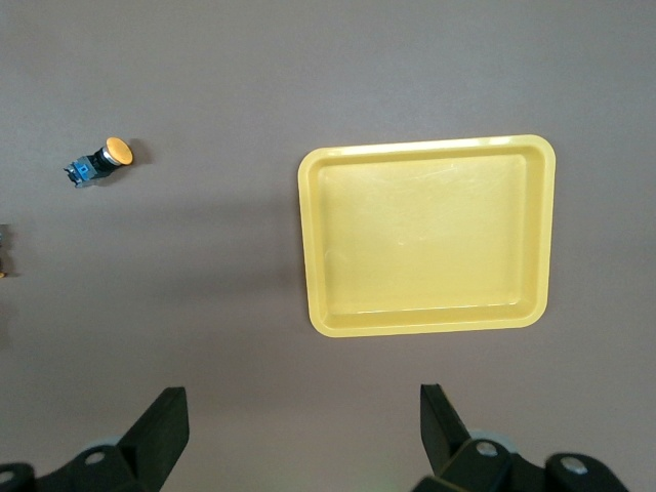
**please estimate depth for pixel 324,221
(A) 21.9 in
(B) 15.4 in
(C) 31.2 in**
A

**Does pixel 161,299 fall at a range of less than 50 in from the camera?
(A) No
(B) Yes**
B

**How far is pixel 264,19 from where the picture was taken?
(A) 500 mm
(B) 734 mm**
A

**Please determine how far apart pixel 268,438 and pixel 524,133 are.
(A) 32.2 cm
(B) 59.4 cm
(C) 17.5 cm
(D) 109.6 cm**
B

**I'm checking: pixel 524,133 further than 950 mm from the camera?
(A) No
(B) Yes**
A

